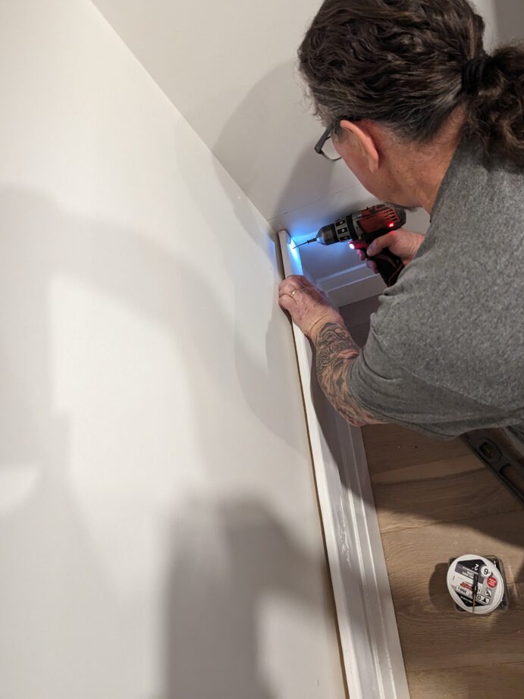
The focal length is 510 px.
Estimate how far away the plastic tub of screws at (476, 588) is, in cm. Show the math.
Edges: (446, 584), (506, 584)
True span: about 13.3 cm
Apparent span = 506 - 446 = 60 px
Distance from the camera = focal length * true span / apparent span = 510 * 13.3 / 60 = 113.0 cm
